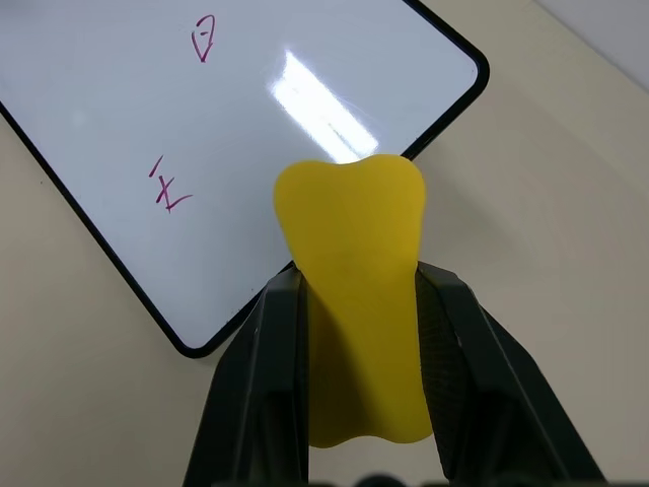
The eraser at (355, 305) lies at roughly 9 cm from the camera.
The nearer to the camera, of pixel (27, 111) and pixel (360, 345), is pixel (360, 345).
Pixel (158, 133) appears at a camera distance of 22 cm.
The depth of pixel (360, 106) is 19 cm.
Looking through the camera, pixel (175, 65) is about 22 cm away.
